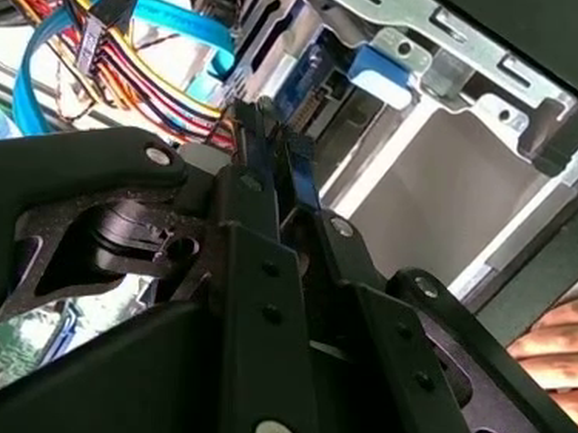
From the viewpoint of this shot, is the spot at column 281, row 56 under 8 centimeters away?
Answer: nope
Say the depth of the spot at column 218, row 308. Reply in plain English.
Answer: Maybe 8.5 centimeters.
From this vantage point, how far off is the spot at column 25, row 187? Reply in plain English.
Answer: Looks like 8.2 centimeters.
Given the spot at column 538, row 99 and the spot at column 341, row 275, return the one farther from the camera. Reply in plain English.
Answer: The spot at column 538, row 99 is farther.
Is the spot at column 375, row 53 more in the foreground than the spot at column 105, row 302?
Answer: yep
